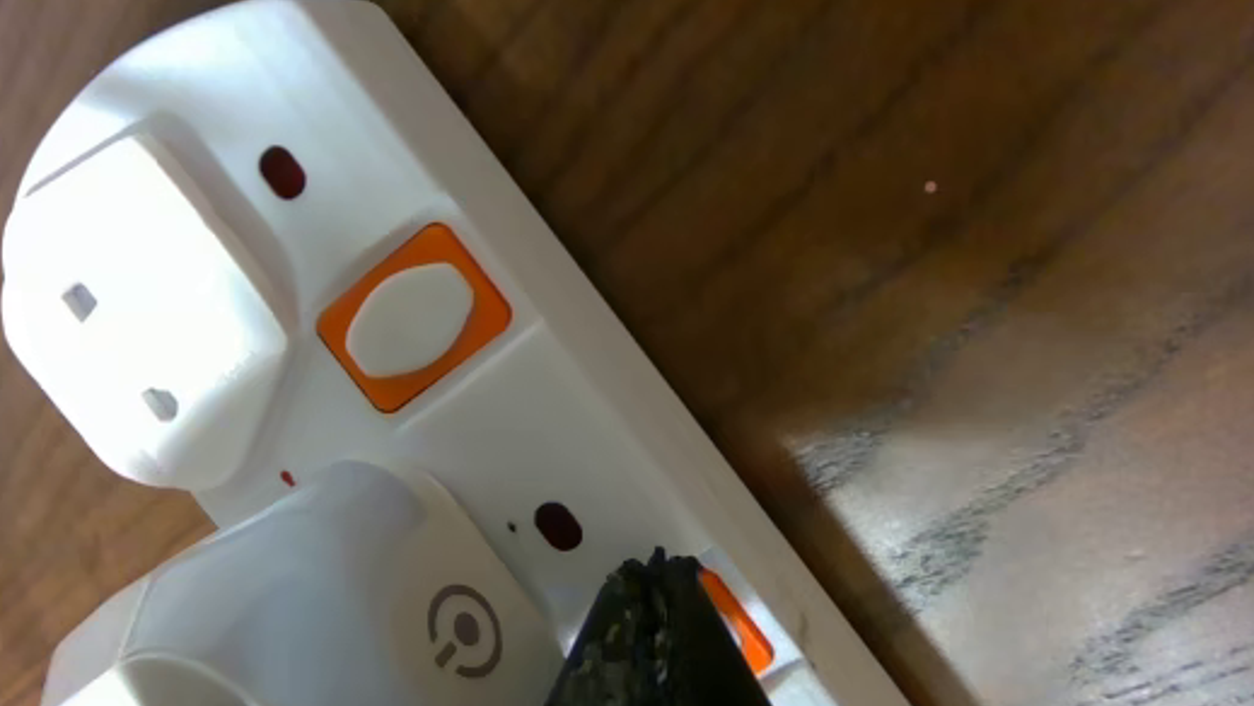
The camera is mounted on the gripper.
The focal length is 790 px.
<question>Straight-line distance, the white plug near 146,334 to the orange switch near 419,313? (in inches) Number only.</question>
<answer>1.5</answer>
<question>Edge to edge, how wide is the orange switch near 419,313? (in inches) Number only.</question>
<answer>0.8</answer>
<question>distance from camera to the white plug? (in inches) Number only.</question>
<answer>4.1</answer>
